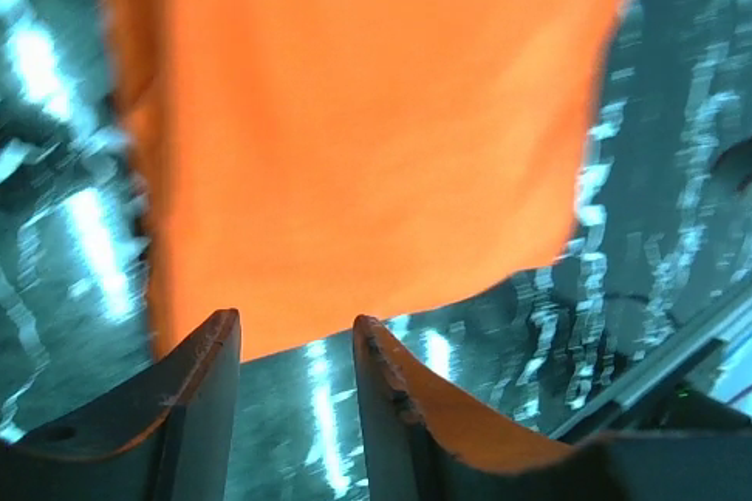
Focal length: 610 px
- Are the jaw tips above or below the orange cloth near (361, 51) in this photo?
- Below
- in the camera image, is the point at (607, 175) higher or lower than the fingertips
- Higher
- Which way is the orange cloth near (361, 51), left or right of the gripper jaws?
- Right
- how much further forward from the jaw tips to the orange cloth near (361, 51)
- 3.5 in
